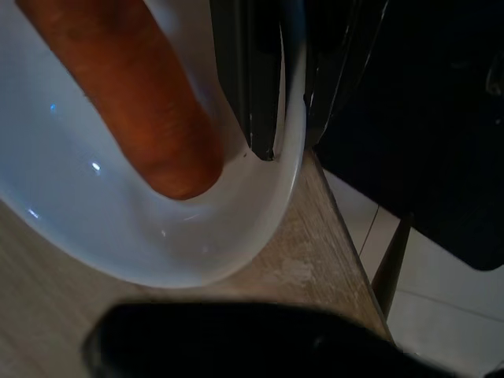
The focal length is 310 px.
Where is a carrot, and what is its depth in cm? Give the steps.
Position in the image: (150, 101)
Opposite edges: (94, 107), (174, 50)
Span in the image = sqrt((174 - 94)^2 + (107 - 50)^2) = 98 px
Actual span ≈ 3.8 cm
Distance from the camera = focal length * actual span / span in the image = 310 * 3.8 / 98 = 12.0 cm
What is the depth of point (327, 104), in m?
0.07
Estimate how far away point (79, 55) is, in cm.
10.5
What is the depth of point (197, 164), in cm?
13.3
